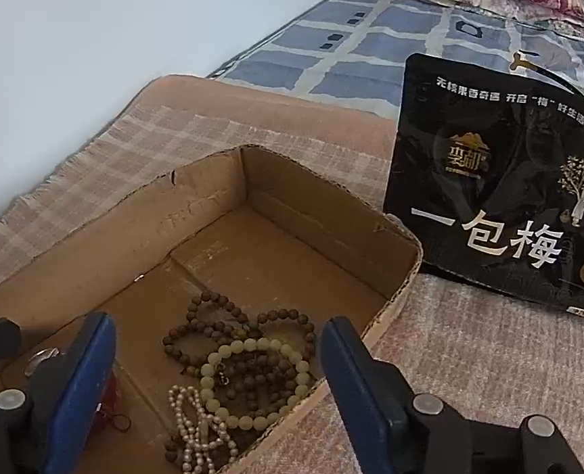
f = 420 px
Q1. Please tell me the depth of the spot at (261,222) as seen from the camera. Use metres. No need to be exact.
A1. I'd estimate 0.33 metres.

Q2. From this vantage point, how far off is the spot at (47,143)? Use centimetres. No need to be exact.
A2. Somewhere near 39 centimetres.

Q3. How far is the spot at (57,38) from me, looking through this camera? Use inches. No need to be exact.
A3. Estimated at 14 inches.

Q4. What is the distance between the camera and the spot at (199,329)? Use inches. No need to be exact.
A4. Roughly 10 inches from the viewpoint.

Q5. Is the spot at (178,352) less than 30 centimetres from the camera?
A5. Yes

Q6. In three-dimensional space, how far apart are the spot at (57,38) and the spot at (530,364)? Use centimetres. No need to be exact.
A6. It comes to 51 centimetres.

